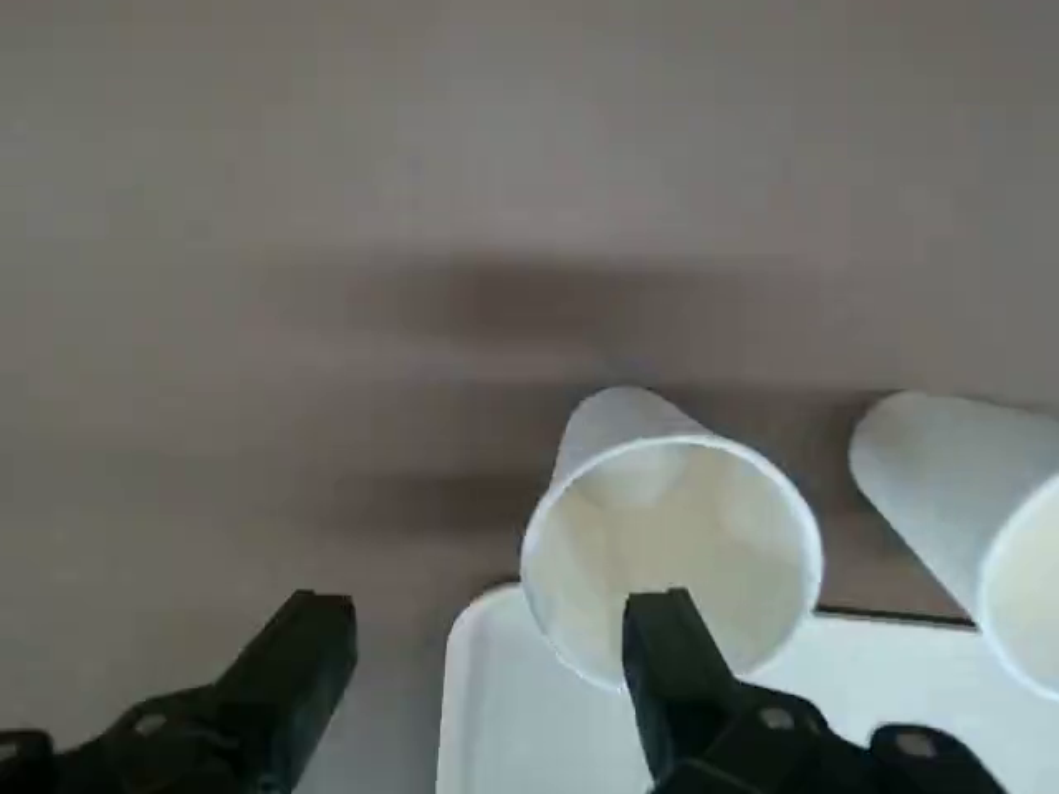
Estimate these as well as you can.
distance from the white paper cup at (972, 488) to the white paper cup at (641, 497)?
Close to 0.115 m.

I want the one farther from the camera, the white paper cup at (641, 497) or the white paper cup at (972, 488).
the white paper cup at (641, 497)

